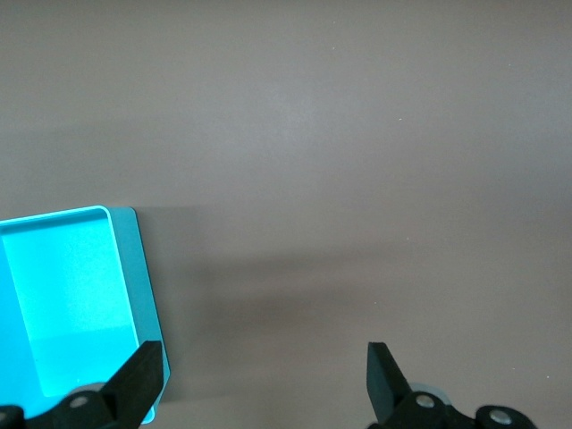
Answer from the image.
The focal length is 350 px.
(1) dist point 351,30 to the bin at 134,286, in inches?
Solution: ~20.1 in
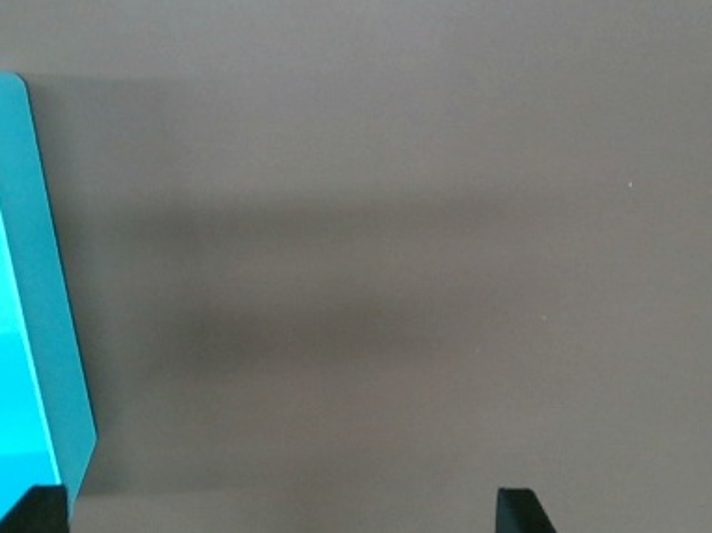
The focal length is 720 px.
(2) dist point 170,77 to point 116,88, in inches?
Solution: ~1.6 in
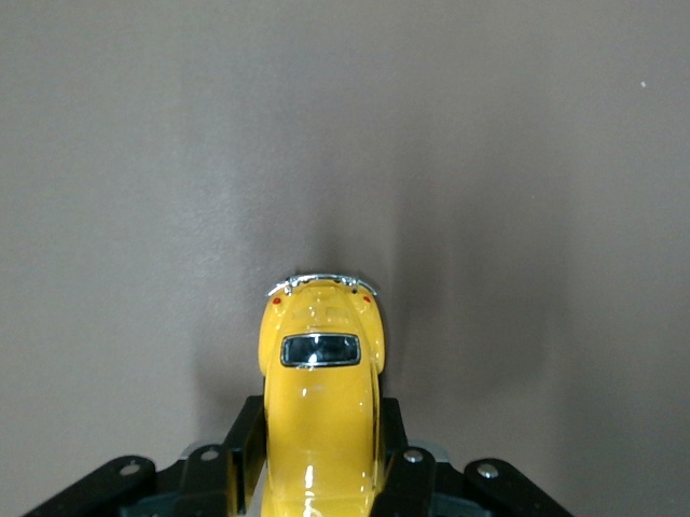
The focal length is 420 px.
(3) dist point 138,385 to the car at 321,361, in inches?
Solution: ~3.4 in
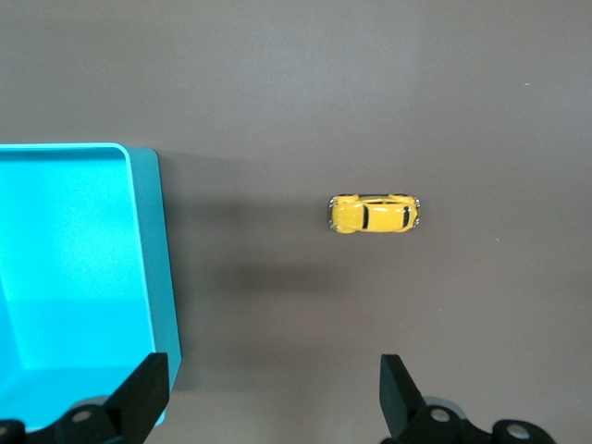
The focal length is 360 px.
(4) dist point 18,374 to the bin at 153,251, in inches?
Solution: ~11.5 in
